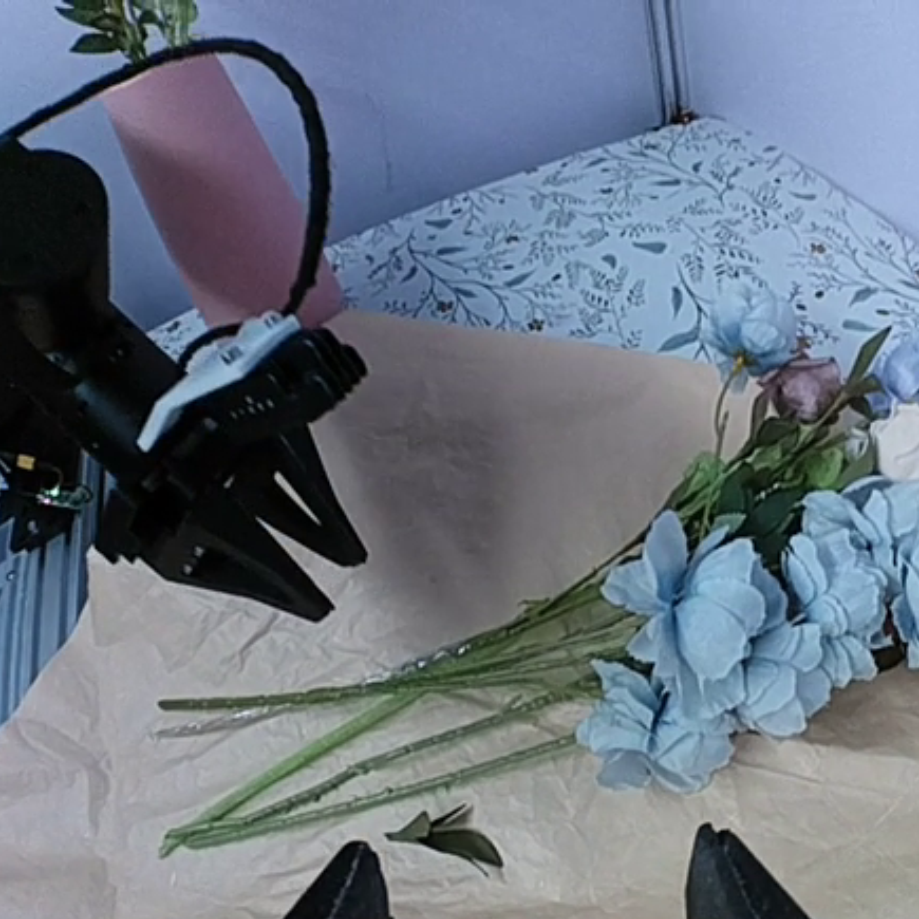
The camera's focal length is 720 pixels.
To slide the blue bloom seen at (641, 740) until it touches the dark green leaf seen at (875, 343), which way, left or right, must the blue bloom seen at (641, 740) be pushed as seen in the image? Right
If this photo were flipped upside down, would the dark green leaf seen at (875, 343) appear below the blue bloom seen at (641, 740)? Yes
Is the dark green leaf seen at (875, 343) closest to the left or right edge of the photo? Right
